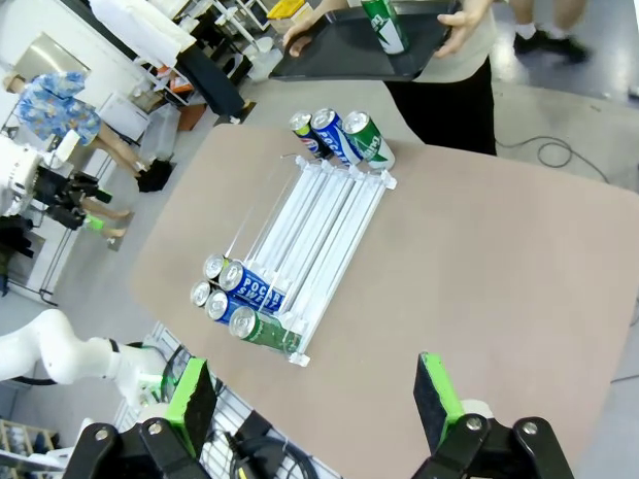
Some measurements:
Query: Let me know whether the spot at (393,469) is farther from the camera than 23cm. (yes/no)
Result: yes
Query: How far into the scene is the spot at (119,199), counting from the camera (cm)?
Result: 342.9cm
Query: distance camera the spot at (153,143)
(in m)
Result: 3.163m
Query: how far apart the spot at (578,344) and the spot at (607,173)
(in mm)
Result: 1244mm
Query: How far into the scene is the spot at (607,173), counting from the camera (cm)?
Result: 122.8cm
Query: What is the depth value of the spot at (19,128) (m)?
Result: 2.543m
